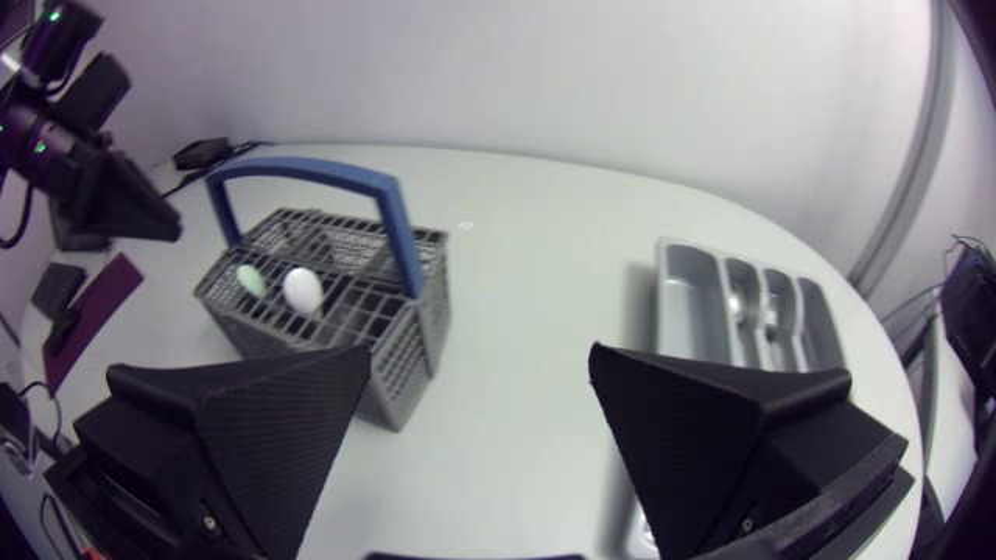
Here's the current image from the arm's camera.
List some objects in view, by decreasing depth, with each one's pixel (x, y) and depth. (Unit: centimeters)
metal spoon: [736, 297]; 36.8 cm
gray cutlery tray: [715, 305]; 34.9 cm
gray dishwasher cutlery basket: [385, 285]; 25.9 cm

